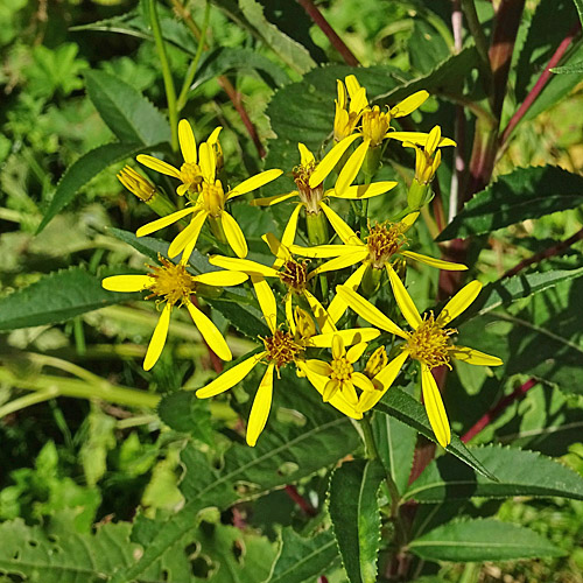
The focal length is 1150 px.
Give an estimate of the distance between the yellow flower seen at (x=278, y=360) and the flower cluster seen at (x=313, y=264). Round it. -> 2 cm.
How far off is the yellow flower seen at (x=278, y=360) from whoever took this picture? Round it. -> 18 cm.
what is distance of the yellow ray petal seen at (x=435, y=407) to the camera
Round it. -> 18 cm.
Judging by depth only, is the flower cluster seen at (x=313, y=264) nearer to the viewer than the serrated green leaf seen at (x=482, y=542)? Yes or no? -> Yes.
How far does the spot at (x=533, y=353) lie from the point of view of this shot? Round it. -> 23 cm.
Find the distance between the reddish stem seen at (x=498, y=409) and the spot at (x=378, y=232). Round it. -> 7 cm.
